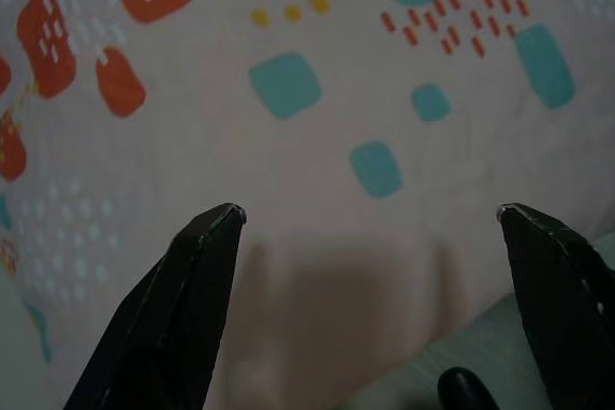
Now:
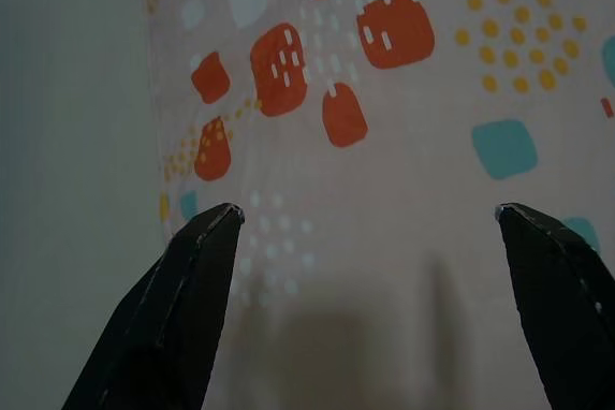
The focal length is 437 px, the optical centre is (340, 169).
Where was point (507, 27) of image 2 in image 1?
out of view
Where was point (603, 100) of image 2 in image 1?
[383, 15]
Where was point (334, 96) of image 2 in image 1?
[105, 62]
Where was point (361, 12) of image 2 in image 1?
out of view
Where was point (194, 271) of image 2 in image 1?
on the gripper
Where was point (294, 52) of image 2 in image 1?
[56, 21]
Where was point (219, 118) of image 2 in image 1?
[7, 111]
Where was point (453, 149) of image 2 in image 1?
[233, 96]
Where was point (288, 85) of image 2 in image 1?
[57, 60]
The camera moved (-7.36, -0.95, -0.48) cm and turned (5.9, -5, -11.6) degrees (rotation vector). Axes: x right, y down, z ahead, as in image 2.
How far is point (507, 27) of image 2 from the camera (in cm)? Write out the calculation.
In image 1: out of view, so can't triangulate
Estimated depth ≈ 20.1 cm
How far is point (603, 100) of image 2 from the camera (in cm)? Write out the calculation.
In image 1: (383, 15)
Lens distortion: small
With the camera's turn undone = (383, 15) rotated by (-5.9, 5, 11.6) degrees = (445, 77)
Shift in x = 445 − 603 = -158 px
Pixels from centre = 445 − 340 = 105 px
Depth = (focal length × move right − pixels from centre × move ahead) / shift = (437 × (-7.36) − 105 × (-0.48)) / (-158) = (-3216.32 − (-50.4)) / (-158) = -3165.92 / (-158) = 20.0 cm
